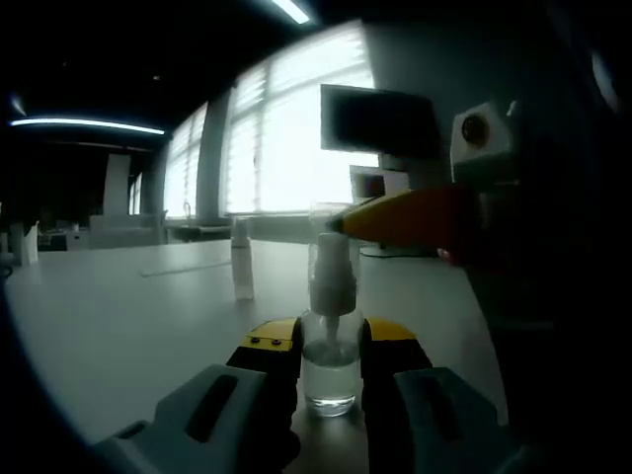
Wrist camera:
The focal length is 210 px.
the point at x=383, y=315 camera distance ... 0.8 feet.
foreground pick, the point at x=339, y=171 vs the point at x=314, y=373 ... The point at x=314, y=373.
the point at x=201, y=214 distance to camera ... 7.5 feet.
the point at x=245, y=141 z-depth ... 6.1 feet.
